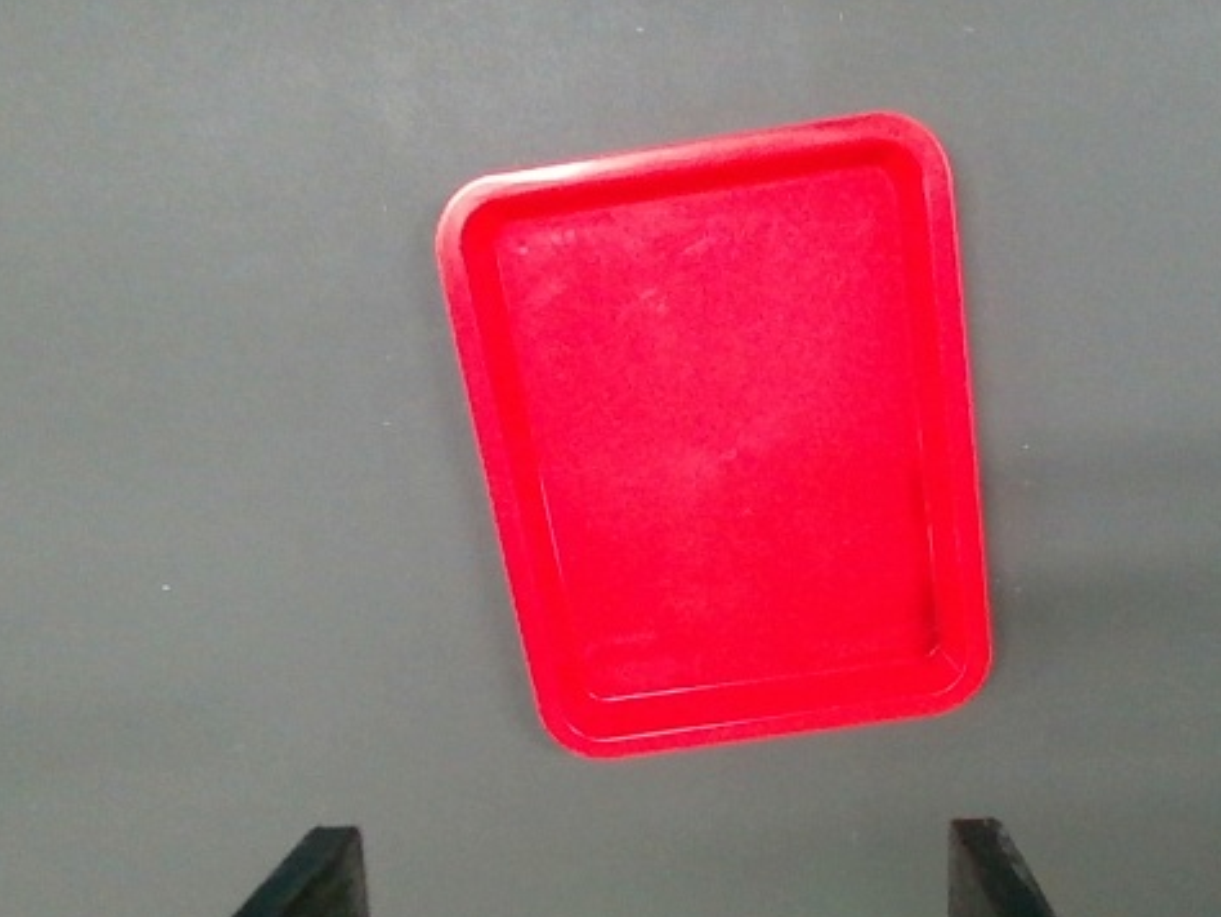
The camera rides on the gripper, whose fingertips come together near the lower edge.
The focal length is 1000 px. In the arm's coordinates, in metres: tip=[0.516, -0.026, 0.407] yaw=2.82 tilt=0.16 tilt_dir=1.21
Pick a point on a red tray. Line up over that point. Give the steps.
Red tray: at (717, 436)
Where the gripper would land: (710, 439)
Gap right in the picture ≈ 0.004 m
Gap up in the picture ≈ 0.001 m
Picture right, in the arm's axes = (cos(yaw), sin(yaw)) = (cos(2.82), sin(2.82)) = (-0.949, 0.316)
Picture up, in the arm's axes = (-sin(yaw), cos(yaw)) = (-0.316, -0.949)
Move = gap right × picture right + gap up × picture up = 0.004 × (-0.949, 0.316) + 0.001 × (-0.316, -0.949) = (-0.004, 0.000) m
Target = tip + move = (0.516, -0.026) + (-0.004, 0.000) = (0.512, -0.026) m
Length of the move = √((-0.004)² + 0.000²) = 0.004 m
Lined up before moving (within 0.02 m)? 0.004 < 0.02, so yes
